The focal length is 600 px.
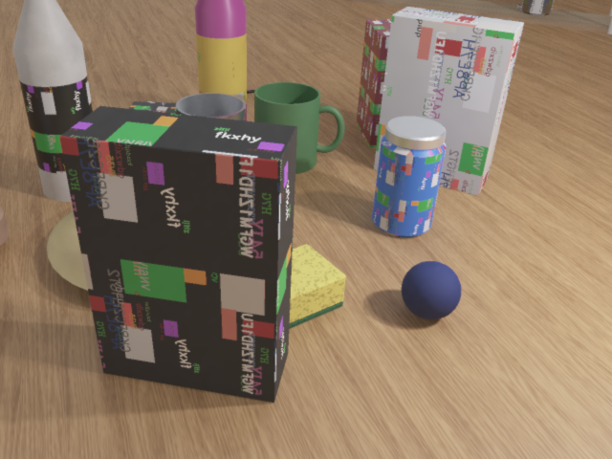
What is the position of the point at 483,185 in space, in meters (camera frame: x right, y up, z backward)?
(0.245, 0.060, -0.838)

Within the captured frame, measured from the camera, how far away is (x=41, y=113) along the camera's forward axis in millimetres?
690

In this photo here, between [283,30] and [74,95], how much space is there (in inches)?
36.45

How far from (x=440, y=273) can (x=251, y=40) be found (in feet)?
3.368

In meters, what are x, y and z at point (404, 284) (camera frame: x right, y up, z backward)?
(0.094, -0.053, -0.580)

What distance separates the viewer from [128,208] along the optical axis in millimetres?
415

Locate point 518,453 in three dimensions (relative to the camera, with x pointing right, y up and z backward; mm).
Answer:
(163, -172, -464)

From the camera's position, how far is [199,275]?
17.16 inches

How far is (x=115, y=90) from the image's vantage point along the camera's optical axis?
1.103m

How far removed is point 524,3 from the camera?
1.717m

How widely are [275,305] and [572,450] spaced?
0.257m

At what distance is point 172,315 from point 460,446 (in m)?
0.245

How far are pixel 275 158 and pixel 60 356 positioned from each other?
29.3 centimetres

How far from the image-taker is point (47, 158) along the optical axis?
0.722 metres

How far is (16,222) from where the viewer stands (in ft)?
2.320

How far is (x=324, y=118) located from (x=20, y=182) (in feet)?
1.620

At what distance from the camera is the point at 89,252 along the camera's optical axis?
0.442 meters

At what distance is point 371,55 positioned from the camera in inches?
35.45
